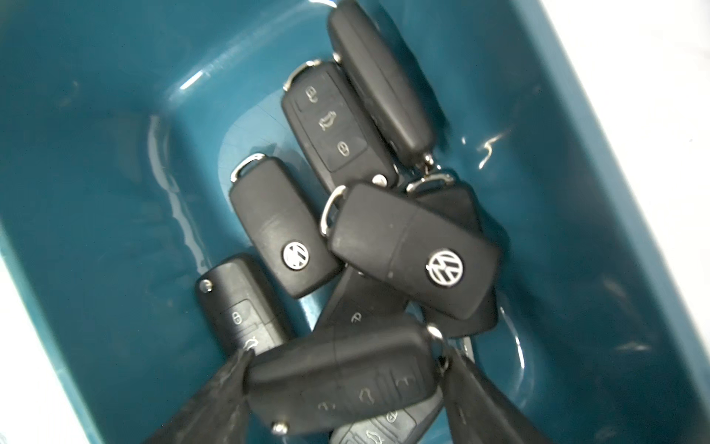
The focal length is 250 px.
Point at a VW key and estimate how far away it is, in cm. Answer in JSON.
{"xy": [405, 245], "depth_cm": 9.3}
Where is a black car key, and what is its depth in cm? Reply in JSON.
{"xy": [270, 204], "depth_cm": 11.3}
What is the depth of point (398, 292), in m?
0.101
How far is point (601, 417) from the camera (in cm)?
8.4
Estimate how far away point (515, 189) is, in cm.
8.3
